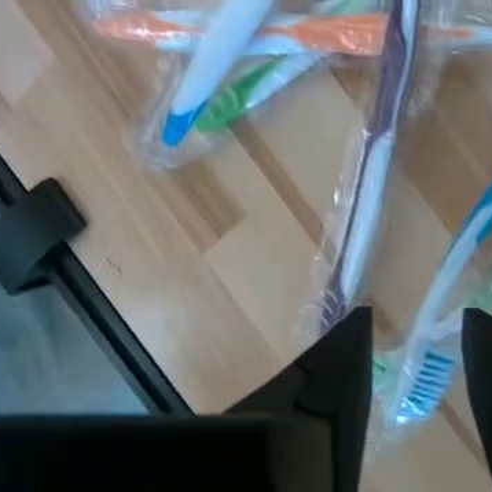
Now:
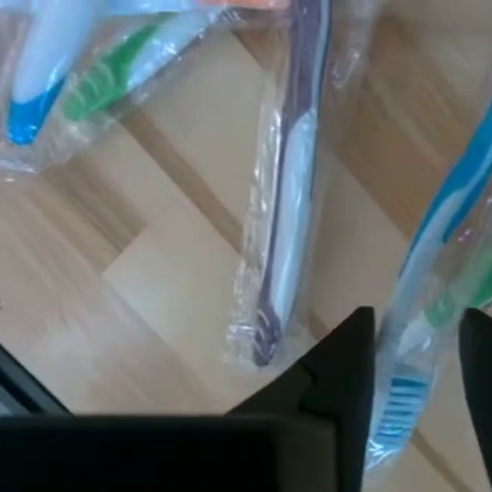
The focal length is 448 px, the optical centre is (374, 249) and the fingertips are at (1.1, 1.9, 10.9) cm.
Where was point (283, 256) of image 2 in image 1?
[355, 245]
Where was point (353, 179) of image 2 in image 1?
[414, 187]
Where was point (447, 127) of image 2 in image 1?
out of view
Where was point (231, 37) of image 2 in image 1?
[329, 74]
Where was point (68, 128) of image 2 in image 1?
[198, 137]
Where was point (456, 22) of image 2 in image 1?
out of view
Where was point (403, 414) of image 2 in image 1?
[433, 384]
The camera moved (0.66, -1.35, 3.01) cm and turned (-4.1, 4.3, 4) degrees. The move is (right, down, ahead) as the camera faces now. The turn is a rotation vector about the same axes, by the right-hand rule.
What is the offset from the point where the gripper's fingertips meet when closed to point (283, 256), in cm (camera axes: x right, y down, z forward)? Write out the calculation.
In image 1: (355, 245)
Lens distortion: small
Without the rotation = (355, 245) rotated by (4.1, -4.3, -4) degrees = (320, 215)
Shift in y = 215 - 256 = -41 px
Pixels from centre = 215 - 249 = -34 px
Depth = (focal length × move down - pixels from centre × move ahead) / shift = (448 × (-1.35) - (-34) × 3.01) / (-41) = (-604.8 - (-102.34)) / (-41) = -502.46 / (-41) = 12.3 cm
Right of the camera = (x - centre x) × depth / focal length = (283 - 374) × 12.3 / 448 = -2.5 cm
Down from the camera = (y - centre y) × depth / focal length = (256 - 249) × 12.3 / 448 = 0.2 cm
Offset = (right, down, depth) - fingertips = (-2.5, 0.2, 12.3) - (1.1, 1.9, 10.9) = (-3.6, -1.7, 1.4) cm
Is that point where the fingertips would close? no
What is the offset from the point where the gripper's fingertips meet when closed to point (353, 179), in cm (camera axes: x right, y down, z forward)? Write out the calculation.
In image 1: (414, 187)
Lens distortion: small
Without the rotation = (414, 187) rotated by (4.1, -4.3, -4) degrees = (375, 153)
Shift in y = 153 - 179 = -26 px
Pixels from centre = 153 - 249 = -96 px
Depth = (focal length × move down - pixels from centre × move ahead) / shift = (448 × (-1.35) - (-96) × 3.01) / (-26) = (-604.8 - (-288.96)) / (-26) = -315.84 / (-26) = 12.1 cm
Right of the camera = (x - centre x) × depth / focal length = (353 - 374) × 12.1 / 448 = -0.6 cm
Down from the camera = (y - centre y) × depth / focal length = (179 - 249) × 12.1 / 448 = -1.9 cm
Offset = (right, down, depth) - fingertips = (-0.6, -1.9, 12.1) - (1.1, 1.9, 10.9) = (-1.7, -3.8, 1.2) cm
Is that point where the fingertips would close? no
